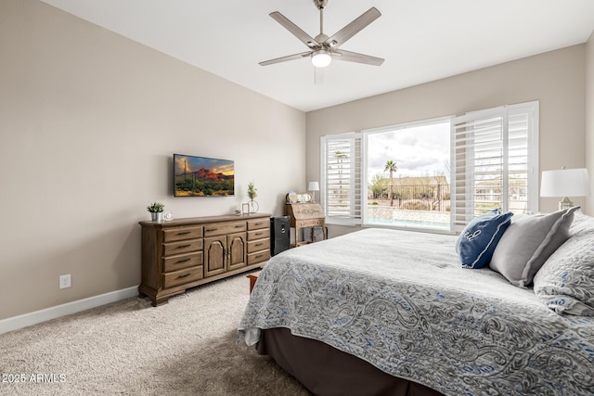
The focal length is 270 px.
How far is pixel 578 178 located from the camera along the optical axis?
93.8 inches

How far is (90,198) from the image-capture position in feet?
9.09

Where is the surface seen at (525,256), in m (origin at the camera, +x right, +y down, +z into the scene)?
(1.17, 0.30, 1.35)

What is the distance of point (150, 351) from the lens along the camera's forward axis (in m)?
1.99

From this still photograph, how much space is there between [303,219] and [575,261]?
3982 millimetres

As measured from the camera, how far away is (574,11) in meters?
2.55

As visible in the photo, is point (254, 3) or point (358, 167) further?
point (358, 167)

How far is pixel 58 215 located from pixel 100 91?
1358 mm

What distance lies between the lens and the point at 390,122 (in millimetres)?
4570

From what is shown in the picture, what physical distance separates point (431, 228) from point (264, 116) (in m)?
3.39

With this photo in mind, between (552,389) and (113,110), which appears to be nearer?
(552,389)

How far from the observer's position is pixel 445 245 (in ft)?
7.54

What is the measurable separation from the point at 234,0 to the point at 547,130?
12.7ft

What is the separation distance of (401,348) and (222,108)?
152 inches

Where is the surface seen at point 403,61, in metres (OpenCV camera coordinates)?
(1.40, -1.80, 3.50)

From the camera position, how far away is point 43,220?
248 centimetres

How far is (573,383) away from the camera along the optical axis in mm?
882

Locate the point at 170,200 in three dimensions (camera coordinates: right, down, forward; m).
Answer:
(-1.65, 0.04, 3.45)

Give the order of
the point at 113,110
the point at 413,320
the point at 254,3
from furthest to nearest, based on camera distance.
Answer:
the point at 113,110 > the point at 254,3 > the point at 413,320

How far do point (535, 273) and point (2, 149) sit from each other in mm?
3899

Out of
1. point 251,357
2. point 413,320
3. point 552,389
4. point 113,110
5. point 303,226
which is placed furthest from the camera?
point 303,226

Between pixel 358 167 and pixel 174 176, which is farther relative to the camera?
pixel 358 167

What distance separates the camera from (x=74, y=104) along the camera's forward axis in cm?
267
